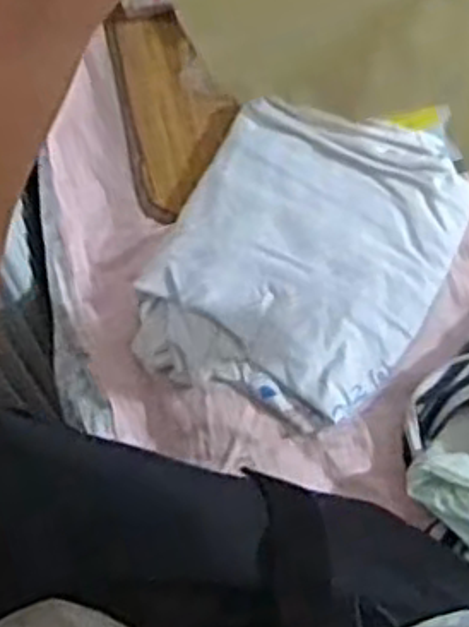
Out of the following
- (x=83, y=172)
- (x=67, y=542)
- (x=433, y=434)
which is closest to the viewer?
(x=67, y=542)

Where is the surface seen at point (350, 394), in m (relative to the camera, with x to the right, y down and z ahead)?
(0.084, 0.059, 0.731)

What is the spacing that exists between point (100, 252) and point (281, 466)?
22.8 centimetres

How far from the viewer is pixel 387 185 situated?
77.3 cm

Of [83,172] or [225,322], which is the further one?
[83,172]

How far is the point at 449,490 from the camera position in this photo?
26.57 inches

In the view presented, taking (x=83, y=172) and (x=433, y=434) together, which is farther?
(x=83, y=172)

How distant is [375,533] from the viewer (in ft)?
1.979

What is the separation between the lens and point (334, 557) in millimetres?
574

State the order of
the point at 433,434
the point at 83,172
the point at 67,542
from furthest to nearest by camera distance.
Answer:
1. the point at 83,172
2. the point at 433,434
3. the point at 67,542

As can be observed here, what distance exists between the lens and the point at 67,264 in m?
0.811

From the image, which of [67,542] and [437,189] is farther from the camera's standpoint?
[437,189]

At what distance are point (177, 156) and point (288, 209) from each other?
111mm

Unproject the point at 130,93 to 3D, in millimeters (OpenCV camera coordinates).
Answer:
(-86, -184, 837)

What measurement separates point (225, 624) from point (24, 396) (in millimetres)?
263

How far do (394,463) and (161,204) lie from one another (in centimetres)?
27.5

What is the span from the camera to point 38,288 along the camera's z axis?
81.5cm

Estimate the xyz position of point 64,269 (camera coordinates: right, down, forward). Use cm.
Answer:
(-13.5, -3.5, 81.0)

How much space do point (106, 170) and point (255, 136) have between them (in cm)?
12.8

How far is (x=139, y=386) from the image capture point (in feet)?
2.528

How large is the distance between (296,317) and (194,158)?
16.9 centimetres

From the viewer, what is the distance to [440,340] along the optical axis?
2.481ft

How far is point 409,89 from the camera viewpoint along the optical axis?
45.1cm
